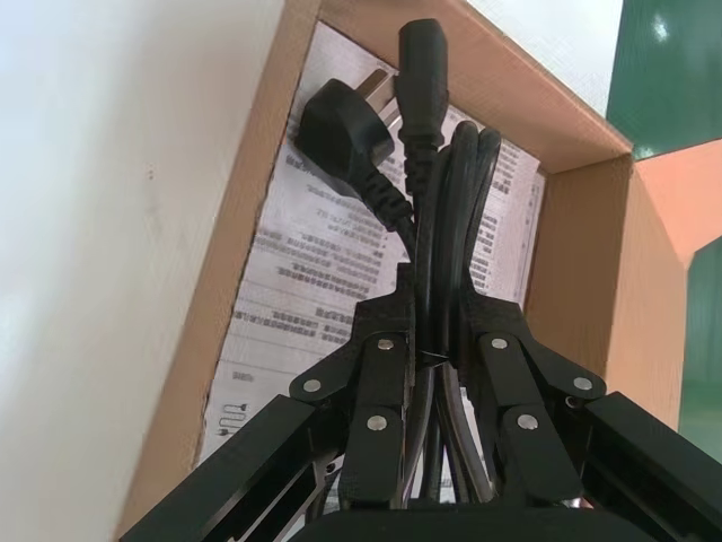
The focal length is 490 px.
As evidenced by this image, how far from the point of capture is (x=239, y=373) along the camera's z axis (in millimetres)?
184

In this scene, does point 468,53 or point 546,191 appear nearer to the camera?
point 468,53

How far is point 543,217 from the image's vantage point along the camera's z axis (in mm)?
272

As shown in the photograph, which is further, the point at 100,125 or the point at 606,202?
the point at 606,202

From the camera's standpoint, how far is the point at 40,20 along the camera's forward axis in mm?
157

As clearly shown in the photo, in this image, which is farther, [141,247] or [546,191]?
[546,191]

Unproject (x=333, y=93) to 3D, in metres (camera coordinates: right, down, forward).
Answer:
(-0.009, -0.063, 0.176)

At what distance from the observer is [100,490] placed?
16.2 centimetres

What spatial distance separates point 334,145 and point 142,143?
0.063 meters

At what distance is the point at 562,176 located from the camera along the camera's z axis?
0.271 m

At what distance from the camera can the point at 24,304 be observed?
0.500ft

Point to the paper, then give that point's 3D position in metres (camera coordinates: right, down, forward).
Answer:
(298,281), at (-0.024, 0.004, 0.198)

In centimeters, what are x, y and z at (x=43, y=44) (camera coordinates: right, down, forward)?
(-9.5, -6.8, 15.7)

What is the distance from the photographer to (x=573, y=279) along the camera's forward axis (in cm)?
24.6

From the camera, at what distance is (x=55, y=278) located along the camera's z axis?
0.157m

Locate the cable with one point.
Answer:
(440, 192)

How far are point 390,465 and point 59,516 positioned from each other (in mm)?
132

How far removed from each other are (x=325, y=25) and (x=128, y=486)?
0.183 m

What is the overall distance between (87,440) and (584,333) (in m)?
0.209
